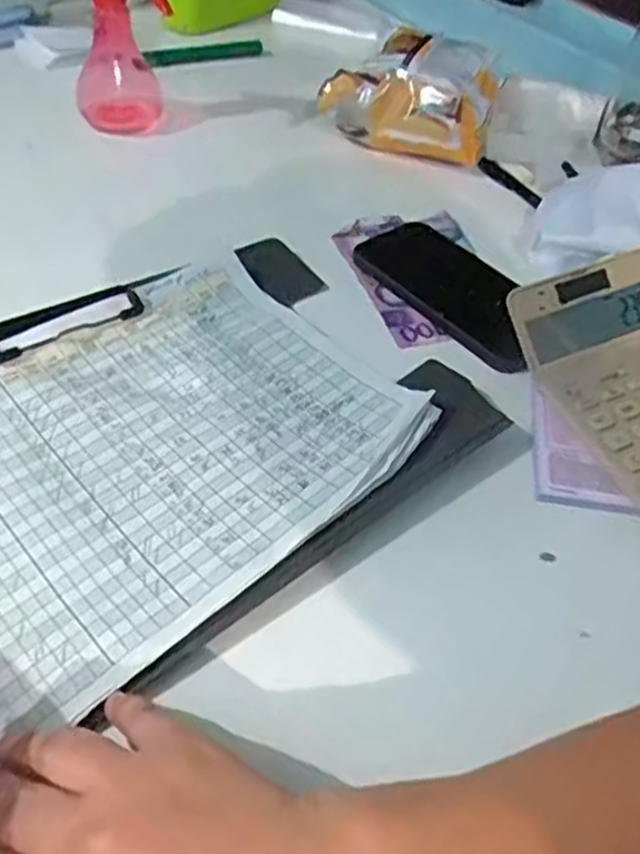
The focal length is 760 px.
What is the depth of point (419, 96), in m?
0.659
